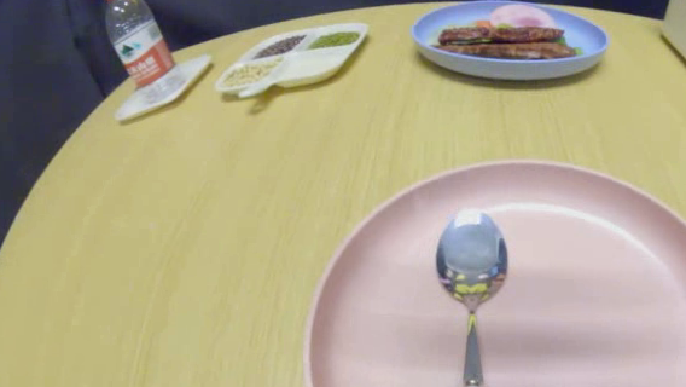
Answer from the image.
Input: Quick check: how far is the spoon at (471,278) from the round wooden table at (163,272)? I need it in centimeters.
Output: Close to 20.3cm.
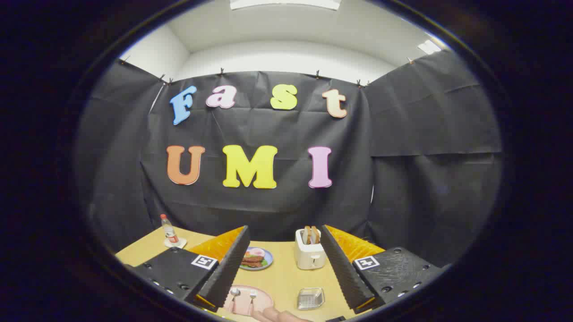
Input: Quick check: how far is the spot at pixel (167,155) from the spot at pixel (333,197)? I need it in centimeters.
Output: Close to 122.3cm.
